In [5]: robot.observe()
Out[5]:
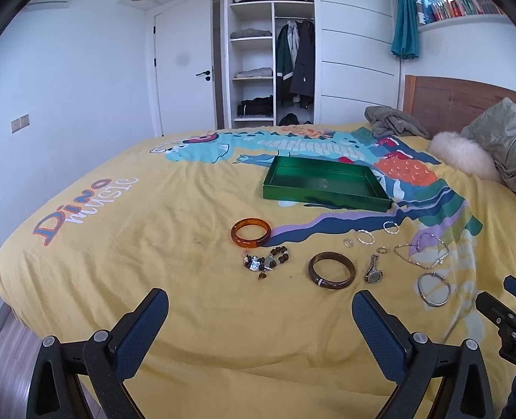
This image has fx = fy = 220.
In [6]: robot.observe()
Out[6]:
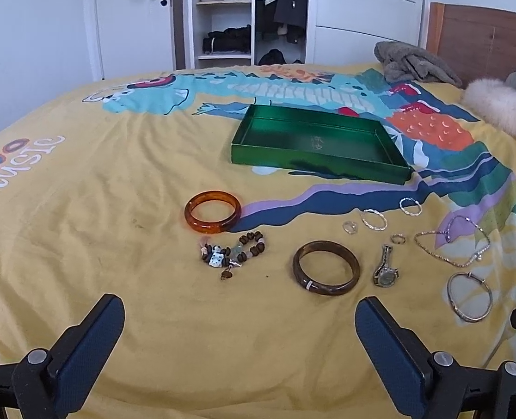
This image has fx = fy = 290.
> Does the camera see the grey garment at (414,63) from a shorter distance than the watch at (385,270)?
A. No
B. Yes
A
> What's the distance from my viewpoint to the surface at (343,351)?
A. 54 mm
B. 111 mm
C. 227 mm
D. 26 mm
C
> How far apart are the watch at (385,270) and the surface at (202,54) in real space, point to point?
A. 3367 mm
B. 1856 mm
B
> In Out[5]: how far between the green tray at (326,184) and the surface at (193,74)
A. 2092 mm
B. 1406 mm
A
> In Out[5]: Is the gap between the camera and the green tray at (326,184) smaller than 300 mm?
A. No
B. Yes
A
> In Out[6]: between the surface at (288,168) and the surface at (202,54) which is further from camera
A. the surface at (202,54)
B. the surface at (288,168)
A
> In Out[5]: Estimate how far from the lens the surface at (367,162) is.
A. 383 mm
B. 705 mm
B
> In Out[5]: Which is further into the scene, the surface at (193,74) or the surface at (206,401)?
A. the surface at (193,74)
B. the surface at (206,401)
A
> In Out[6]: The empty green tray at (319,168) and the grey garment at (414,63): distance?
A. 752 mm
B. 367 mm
A
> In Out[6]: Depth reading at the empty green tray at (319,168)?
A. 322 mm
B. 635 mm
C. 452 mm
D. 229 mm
C
